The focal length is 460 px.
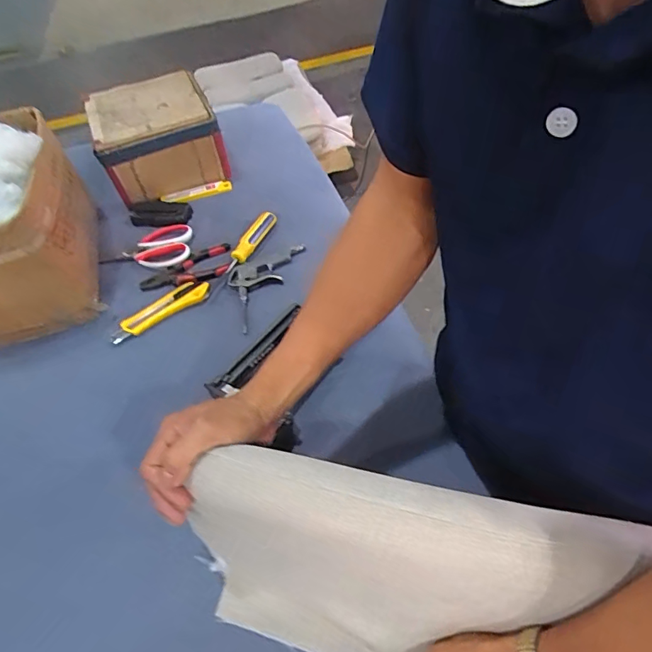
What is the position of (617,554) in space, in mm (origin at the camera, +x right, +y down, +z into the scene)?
(190, 149, 302)

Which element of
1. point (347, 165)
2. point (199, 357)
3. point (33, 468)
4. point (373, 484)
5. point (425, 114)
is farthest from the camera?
point (347, 165)

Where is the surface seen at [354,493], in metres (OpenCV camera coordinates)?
(0.020, 0.119, 0.328)

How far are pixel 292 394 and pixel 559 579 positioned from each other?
0.242m

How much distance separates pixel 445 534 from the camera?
12.14 inches

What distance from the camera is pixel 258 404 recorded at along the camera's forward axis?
1.343 ft

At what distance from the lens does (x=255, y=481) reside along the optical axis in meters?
0.348

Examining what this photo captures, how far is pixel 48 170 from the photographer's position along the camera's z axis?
0.647 m

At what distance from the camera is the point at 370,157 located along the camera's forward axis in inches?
85.46

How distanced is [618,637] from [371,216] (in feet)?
1.093

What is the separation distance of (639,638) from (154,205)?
2.843ft

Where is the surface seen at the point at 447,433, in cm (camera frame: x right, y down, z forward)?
(15.0, 13.3, 56.9)

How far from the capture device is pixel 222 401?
0.404 m

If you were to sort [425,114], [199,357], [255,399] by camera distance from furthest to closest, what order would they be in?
[199,357] → [255,399] → [425,114]

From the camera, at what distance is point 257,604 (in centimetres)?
45.8

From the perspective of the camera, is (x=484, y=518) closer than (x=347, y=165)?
Yes

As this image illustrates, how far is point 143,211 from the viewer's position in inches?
33.35

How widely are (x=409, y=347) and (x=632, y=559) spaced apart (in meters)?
0.375

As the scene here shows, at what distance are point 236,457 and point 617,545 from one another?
0.272 m

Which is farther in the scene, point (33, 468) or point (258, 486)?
point (33, 468)

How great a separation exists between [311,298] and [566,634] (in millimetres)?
313

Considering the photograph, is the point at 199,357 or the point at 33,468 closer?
the point at 33,468

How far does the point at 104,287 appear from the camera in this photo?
0.741m
